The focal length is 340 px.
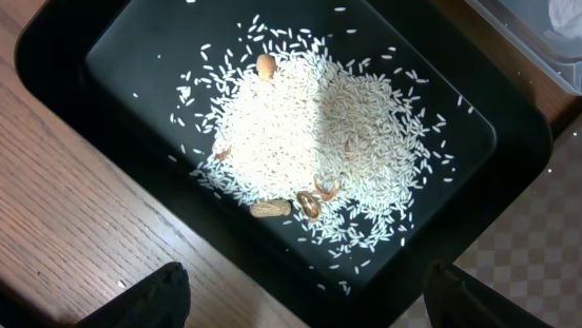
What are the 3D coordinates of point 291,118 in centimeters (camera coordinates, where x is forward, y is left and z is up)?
(22.8, -0.1, 3.0)

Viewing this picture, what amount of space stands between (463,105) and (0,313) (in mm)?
353

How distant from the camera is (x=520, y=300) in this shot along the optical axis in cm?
24.6

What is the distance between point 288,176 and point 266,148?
0.96 inches

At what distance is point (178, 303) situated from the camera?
0.327ft

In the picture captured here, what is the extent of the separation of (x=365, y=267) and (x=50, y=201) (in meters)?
0.23

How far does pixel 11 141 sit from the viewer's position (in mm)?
239

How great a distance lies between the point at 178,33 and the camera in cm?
22.4

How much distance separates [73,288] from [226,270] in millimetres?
113

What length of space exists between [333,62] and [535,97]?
0.14m

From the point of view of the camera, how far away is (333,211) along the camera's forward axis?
0.24m

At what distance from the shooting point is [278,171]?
9.19 inches

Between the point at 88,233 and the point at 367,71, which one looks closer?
the point at 367,71

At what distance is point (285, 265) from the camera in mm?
242

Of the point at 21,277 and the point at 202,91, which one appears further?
the point at 21,277

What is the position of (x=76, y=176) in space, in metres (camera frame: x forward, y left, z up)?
(0.242, 0.149, -0.009)

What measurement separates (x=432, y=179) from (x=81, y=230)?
0.25 metres

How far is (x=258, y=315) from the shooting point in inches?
10.08

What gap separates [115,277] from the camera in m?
0.25

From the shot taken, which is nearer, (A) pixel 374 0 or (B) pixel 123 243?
(A) pixel 374 0

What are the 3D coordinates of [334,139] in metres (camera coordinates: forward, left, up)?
(0.229, -0.030, 0.016)
